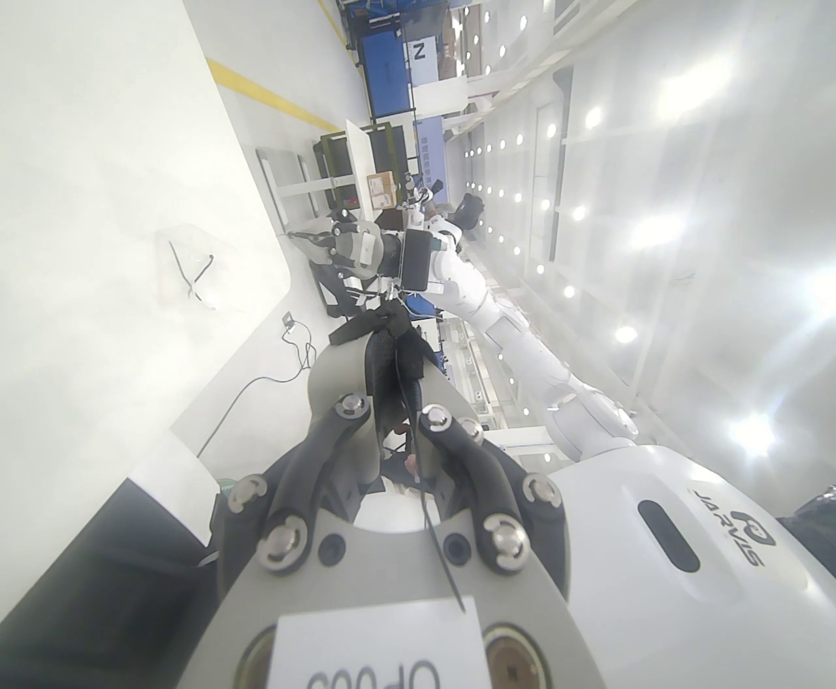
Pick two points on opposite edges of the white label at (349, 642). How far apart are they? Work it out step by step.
True size ~ 3.4 cm
Edges: (275, 642), (482, 642)
Size in pixels = 482 - 275 = 207 px
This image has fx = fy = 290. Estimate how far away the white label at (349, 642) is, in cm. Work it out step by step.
Distance from the camera = focal length * true size / size in pixels = 290 * 3.4 / 207 = 4.8 cm
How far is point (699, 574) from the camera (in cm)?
27.9
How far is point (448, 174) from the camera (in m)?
6.090
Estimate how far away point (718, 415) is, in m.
3.126
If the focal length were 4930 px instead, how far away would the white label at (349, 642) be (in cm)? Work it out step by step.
Distance from the camera = focal length * true size / size in pixels = 4930 * 3.4 / 207 = 81.0 cm
